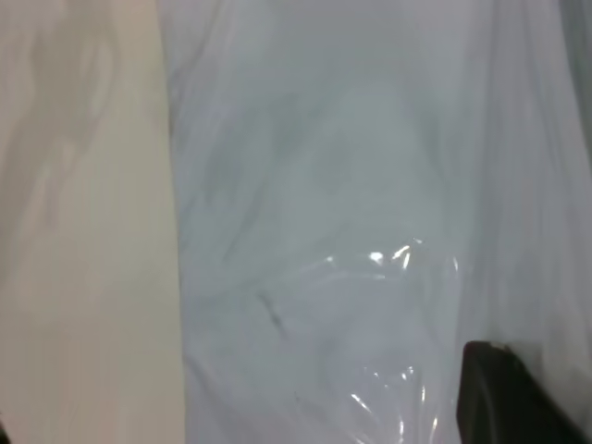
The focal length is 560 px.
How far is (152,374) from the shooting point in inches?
10.88

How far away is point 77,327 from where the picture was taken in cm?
34.1

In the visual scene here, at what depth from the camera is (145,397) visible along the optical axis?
0.279 meters

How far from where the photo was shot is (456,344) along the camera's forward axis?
164 mm

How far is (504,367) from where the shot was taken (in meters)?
0.108

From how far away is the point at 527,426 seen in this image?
91 mm

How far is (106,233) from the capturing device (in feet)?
1.067

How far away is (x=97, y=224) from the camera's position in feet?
1.095
